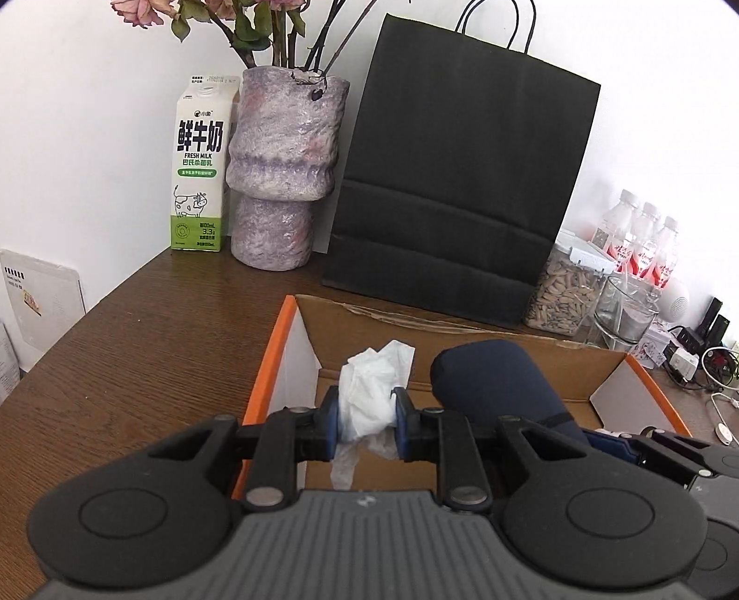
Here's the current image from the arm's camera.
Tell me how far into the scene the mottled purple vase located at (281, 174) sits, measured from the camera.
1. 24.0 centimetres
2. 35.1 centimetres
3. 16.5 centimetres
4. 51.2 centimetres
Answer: 2.
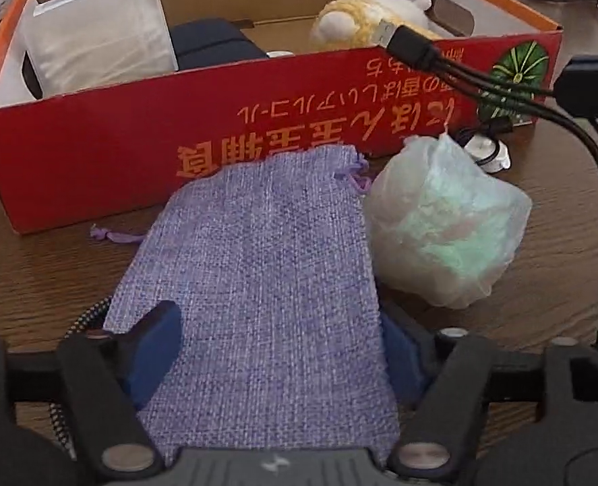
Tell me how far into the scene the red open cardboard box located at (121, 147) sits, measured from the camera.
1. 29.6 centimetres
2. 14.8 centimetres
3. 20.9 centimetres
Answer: 3.
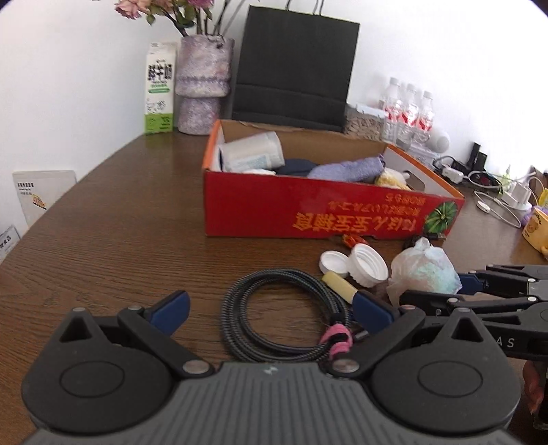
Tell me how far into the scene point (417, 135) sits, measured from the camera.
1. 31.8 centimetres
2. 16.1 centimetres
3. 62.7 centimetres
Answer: 3.
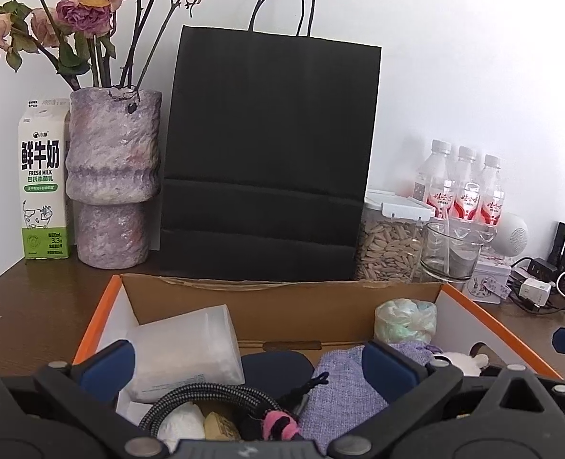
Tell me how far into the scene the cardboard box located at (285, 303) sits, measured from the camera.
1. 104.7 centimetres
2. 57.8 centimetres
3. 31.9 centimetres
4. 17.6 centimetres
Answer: 3.
